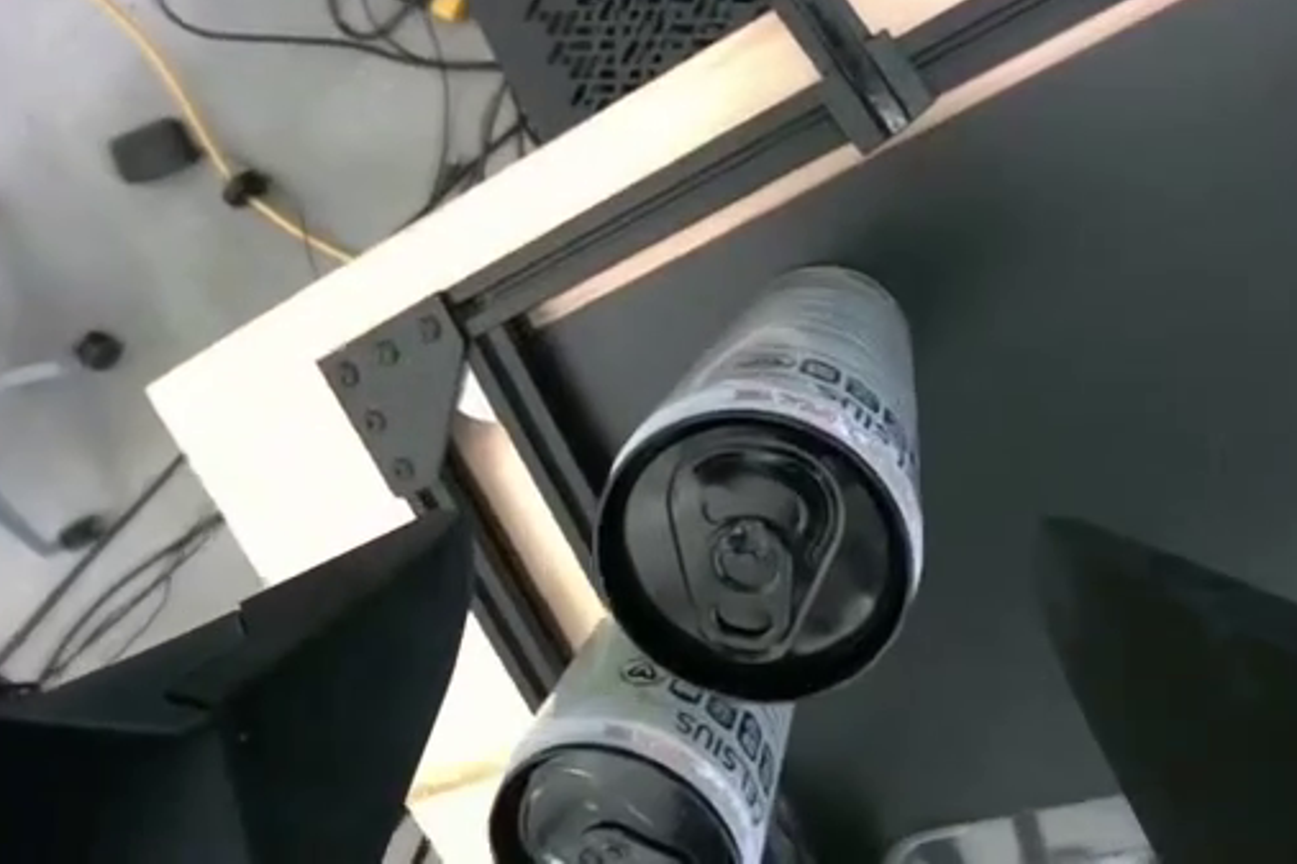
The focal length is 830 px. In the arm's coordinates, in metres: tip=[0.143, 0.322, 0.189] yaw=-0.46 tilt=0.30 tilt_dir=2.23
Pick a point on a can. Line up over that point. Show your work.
Can: at (757, 526)
Going straight down, the gripper lands at: (792, 490)
Offset right in the image ≈ -0.006 m
Offset up in the image ≈ -0.006 m
Image right, in the arm's axes = (cos(yaw), sin(yaw)) = (cos(-0.46), sin(-0.46)) = (0.896, -0.444)
Image up, in the arm's axes = (-sin(yaw), cos(yaw)) = (0.444, 0.896)
Move = offset right * image right + offset up * image up = -0.006 * (0.896, -0.444) + (-0.006) * (0.444, 0.896) = (-0.008, -0.003) m
New position = tip + move = (0.143, 0.322) + (-0.008, -0.003) = (0.135, 0.319) m
Length of the move = sqrt((-0.008)^2 + (-0.003)^2) = 0.009 m
Already lined up (within 0.02 m)? 0.009 < 0.02, so yes
